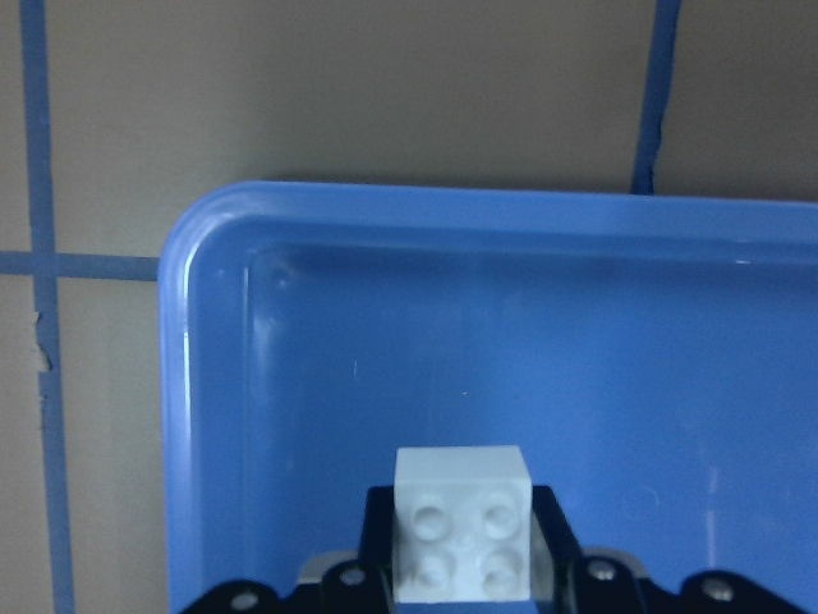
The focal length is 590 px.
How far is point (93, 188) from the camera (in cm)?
23.8
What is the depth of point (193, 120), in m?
0.233
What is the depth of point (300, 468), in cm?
25.9
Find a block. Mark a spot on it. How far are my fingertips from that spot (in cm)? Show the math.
Where the fingertips would meet: at (458, 522), depth: about 16.0 cm
Block: at (462, 549), depth: about 14.1 cm
Forward = object depth - fingertip depth = 14.1 - 16.0 = -1.9 cm
Right of the fingertips: about -0.1 cm
Down from the fingertips: about -0.1 cm
Straight-line distance = sqrt(forward^2 + right^2 + down^2) = sqrt((-1.9)^2 + (-0.1)^2 + (-0.1)^2) = 1.9 cm
